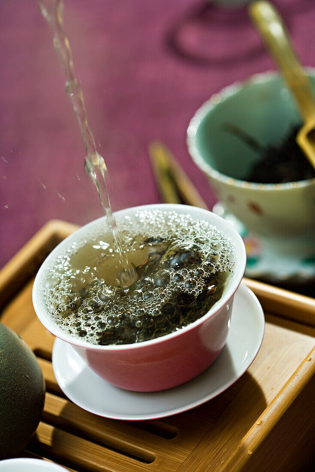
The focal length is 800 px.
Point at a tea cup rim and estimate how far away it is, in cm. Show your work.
Pixel: (170, 335)
Edges: (37, 315), (243, 245)
Size in pixels = sqrt((243 - 37)^2 + (315 - 245)^2) = 218 px
Physical size: about 10.1 cm
Depth = focal length * physical size / size in pixels = 800 * 10.1 / 218 = 37.1 cm
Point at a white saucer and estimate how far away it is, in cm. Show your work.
Pixel: (171, 397)
Edges: (71, 399), (260, 344)
Size in pixels = sqrt((260 - 71)^2 + (399 - 344)^2) = 197 px
Physical size: about 9.8 cm
Depth = focal length * physical size / size in pixels = 800 * 9.8 / 197 = 39.8 cm
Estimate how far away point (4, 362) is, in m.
0.378
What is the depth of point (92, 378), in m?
0.404
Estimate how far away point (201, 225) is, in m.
0.402
